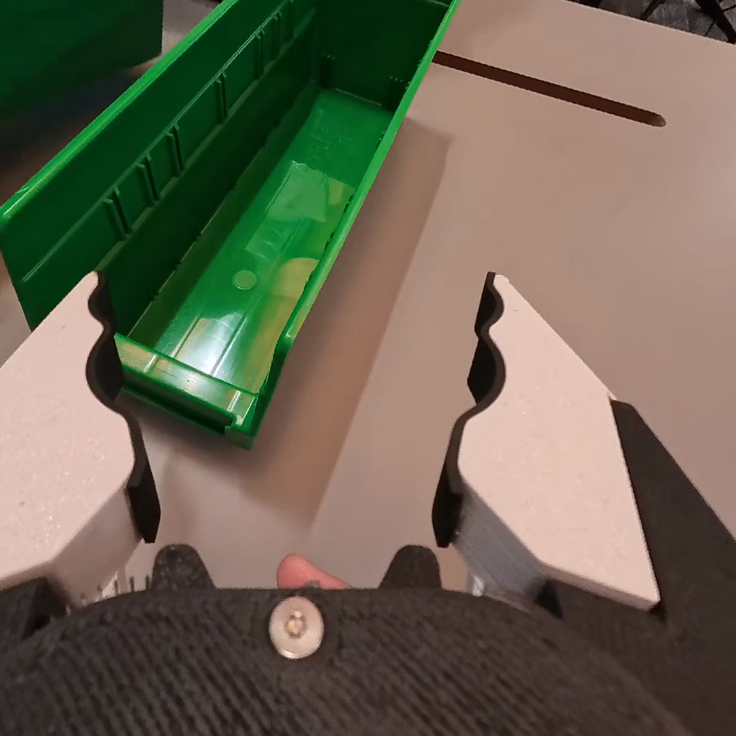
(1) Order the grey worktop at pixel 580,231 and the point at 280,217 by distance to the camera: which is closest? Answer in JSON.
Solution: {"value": "point at 280,217"}
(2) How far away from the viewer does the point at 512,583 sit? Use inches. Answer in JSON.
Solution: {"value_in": 2.9}
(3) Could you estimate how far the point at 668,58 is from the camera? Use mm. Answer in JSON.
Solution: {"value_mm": 447}
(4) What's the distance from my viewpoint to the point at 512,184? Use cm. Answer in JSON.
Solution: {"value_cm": 33.2}
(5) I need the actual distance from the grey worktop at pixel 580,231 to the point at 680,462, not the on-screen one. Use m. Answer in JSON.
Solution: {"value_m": 0.149}
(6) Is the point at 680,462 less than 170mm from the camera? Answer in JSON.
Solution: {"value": false}
